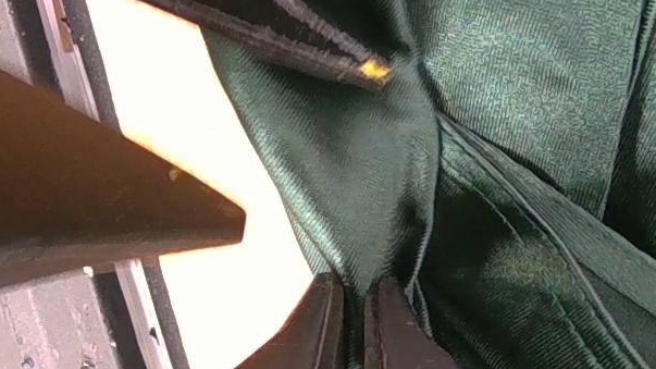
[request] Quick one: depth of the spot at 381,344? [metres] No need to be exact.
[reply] Its depth is about 0.10 metres.
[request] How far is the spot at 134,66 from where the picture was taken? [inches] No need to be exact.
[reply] About 8 inches.
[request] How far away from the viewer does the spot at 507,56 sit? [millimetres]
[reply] Close to 126 millimetres.
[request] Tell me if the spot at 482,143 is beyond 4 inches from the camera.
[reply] yes
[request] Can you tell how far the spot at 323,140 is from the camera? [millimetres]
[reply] Around 133 millimetres.
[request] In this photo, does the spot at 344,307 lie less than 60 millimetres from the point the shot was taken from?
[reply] no
